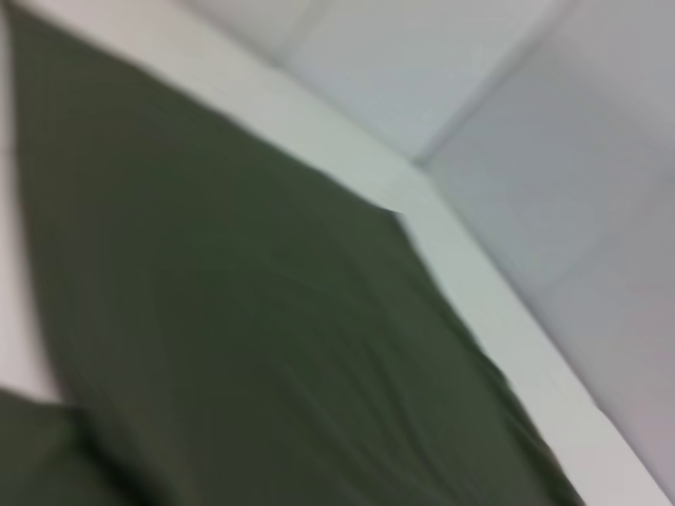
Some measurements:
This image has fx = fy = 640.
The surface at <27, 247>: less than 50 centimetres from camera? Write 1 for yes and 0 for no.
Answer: 1
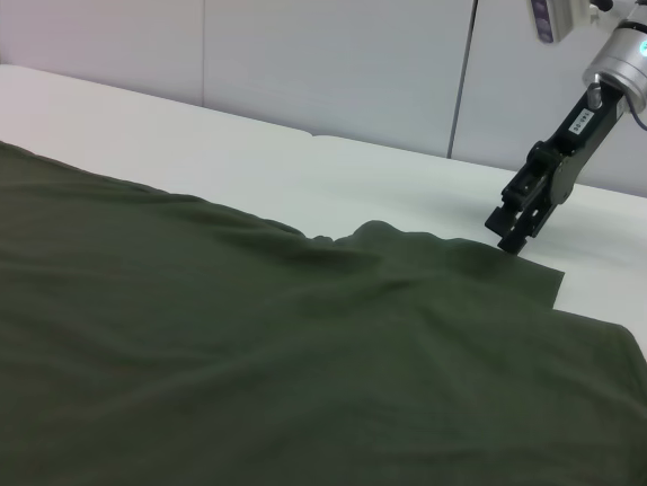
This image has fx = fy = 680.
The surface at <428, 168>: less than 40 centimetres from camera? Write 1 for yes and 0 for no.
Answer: 0
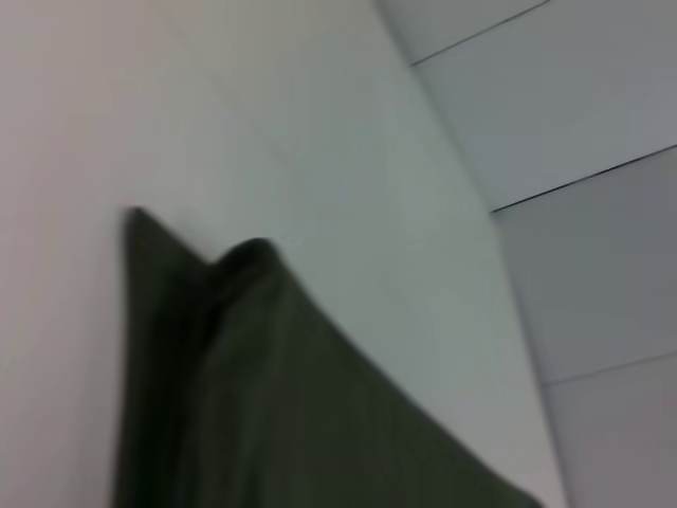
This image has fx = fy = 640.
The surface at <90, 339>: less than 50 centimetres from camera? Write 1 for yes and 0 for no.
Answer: 1
